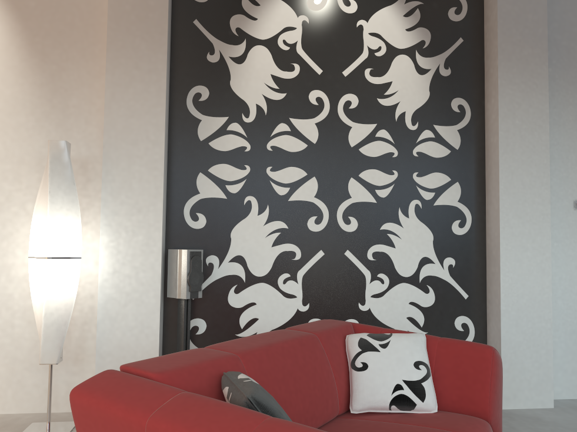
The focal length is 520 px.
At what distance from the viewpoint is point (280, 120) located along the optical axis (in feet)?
12.6

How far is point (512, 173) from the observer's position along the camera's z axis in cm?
383

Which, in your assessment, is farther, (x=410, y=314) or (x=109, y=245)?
(x=410, y=314)

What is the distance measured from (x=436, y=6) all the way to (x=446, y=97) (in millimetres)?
712

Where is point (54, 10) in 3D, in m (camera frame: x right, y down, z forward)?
(-1.64, -1.45, 3.68)

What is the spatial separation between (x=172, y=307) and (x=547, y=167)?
2919 millimetres

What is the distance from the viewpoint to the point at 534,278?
150 inches

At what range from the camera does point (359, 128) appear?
3.91 metres

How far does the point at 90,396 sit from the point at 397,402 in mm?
1387

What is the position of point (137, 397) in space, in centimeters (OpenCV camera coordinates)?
(-43, 52, 150)

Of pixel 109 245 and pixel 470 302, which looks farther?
pixel 470 302

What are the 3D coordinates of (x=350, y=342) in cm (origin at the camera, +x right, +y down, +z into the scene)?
(31, 62, 258)

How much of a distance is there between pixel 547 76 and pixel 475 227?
1.25 meters

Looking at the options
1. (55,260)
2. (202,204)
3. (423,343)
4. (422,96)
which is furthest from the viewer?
(422,96)

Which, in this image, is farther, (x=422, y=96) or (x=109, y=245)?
(x=422, y=96)

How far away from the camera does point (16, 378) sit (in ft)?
11.5

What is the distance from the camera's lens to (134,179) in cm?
348

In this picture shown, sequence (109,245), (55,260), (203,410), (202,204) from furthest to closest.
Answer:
1. (202,204)
2. (109,245)
3. (55,260)
4. (203,410)

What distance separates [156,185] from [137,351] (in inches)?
43.3

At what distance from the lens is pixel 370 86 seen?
3937mm

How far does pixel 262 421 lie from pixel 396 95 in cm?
312

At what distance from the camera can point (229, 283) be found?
3.72 metres

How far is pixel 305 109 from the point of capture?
3864mm
